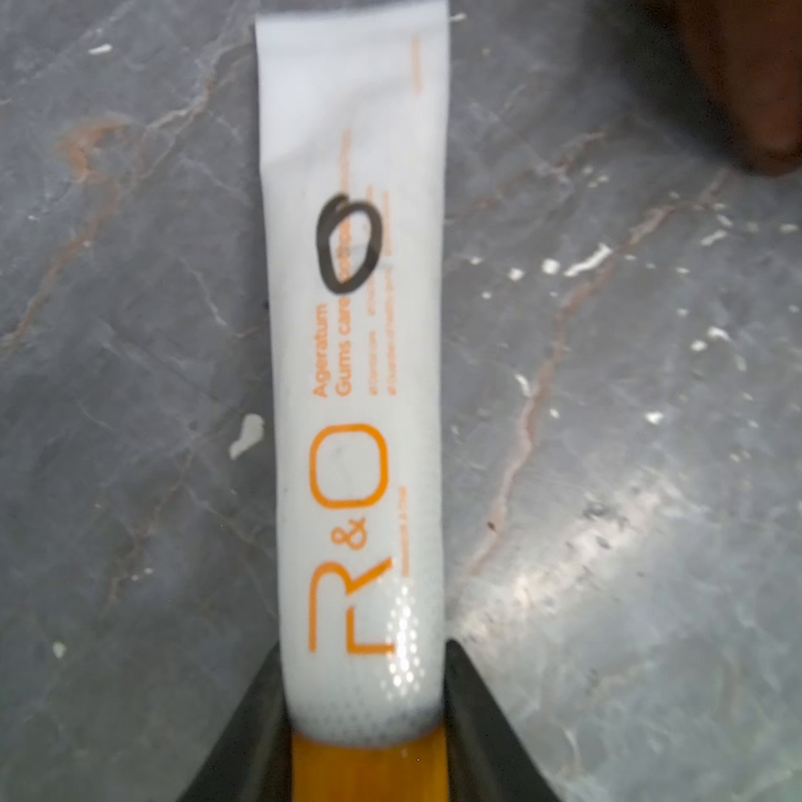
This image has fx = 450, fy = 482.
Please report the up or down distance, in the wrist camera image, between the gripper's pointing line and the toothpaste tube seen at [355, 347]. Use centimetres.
5.8 cm up
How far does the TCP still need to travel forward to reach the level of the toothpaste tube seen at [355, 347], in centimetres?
Around 1.9 cm
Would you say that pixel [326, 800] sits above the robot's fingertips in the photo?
No
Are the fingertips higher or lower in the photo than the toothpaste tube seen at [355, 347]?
Lower
